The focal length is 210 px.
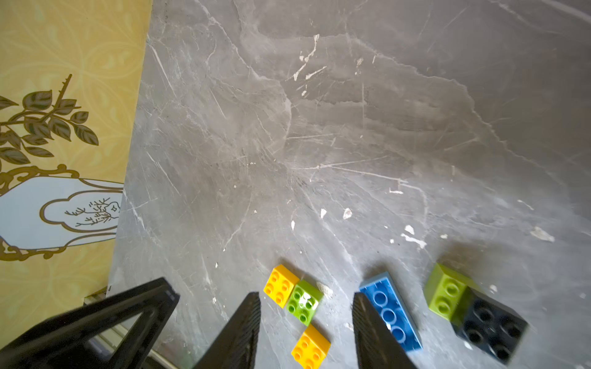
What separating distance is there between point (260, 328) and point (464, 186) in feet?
0.938

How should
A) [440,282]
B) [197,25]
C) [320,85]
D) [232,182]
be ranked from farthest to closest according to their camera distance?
1. [197,25]
2. [232,182]
3. [320,85]
4. [440,282]

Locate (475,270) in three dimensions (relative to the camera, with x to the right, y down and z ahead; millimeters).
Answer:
(162, 75, 195)

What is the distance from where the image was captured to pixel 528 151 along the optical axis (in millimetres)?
187

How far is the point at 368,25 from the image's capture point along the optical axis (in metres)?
0.248

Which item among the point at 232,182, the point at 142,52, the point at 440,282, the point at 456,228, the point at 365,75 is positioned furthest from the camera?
the point at 142,52

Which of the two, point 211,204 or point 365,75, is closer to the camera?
point 365,75

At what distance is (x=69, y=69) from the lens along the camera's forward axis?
1.190ft

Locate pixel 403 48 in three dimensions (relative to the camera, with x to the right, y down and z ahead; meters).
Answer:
(0.113, -0.143, 0.233)

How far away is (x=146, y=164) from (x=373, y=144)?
406 millimetres

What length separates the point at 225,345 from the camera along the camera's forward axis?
2.54 inches

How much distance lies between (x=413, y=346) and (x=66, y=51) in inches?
25.16

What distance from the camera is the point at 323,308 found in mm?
247

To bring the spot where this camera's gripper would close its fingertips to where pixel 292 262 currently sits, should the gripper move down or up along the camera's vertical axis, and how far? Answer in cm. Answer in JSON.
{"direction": "down", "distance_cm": 4.1}

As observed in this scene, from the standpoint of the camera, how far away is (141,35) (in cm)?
44.3

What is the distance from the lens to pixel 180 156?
1.166 ft

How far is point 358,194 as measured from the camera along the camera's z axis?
9.45 inches

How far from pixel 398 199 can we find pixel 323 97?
14.6 cm

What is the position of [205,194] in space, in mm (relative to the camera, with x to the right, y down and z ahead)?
(-153, 13, 329)

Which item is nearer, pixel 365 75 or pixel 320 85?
pixel 365 75

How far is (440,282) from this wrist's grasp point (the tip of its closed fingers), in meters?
0.143

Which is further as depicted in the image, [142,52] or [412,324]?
[142,52]

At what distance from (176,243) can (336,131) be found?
30.9 centimetres

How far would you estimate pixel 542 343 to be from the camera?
0.575 feet

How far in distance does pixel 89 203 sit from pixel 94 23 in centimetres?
31.7

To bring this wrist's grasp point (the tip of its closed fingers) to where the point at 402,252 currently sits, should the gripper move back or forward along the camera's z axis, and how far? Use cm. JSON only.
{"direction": "forward", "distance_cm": 12.4}

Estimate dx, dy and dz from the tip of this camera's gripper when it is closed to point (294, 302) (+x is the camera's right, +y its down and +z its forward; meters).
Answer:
(-0.010, 0.075, 0.144)
